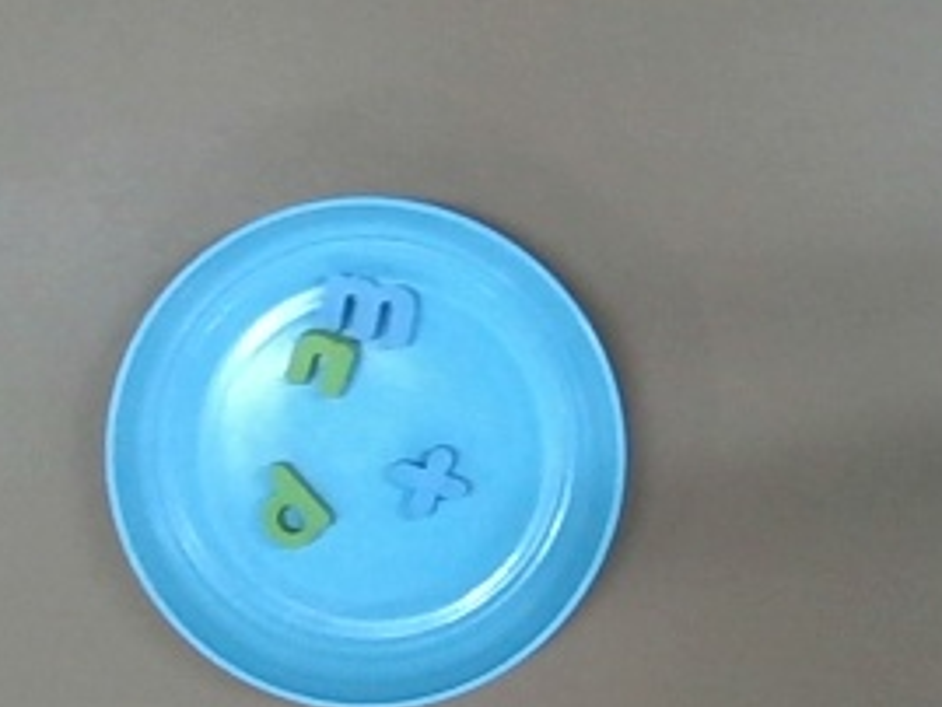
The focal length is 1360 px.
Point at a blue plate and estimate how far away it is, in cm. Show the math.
Location: (365, 435)
Endpoints: (110, 453), (625, 453)
Span in pixels = 625 - 110 = 515 px
Physical span ≈ 19.9 cm
Depth = focal length · physical span / span in pixels = 1360 · 19.9 / 515 = 52.6 cm
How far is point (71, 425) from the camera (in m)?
0.549
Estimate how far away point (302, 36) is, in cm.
53.3
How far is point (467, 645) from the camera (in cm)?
54.0
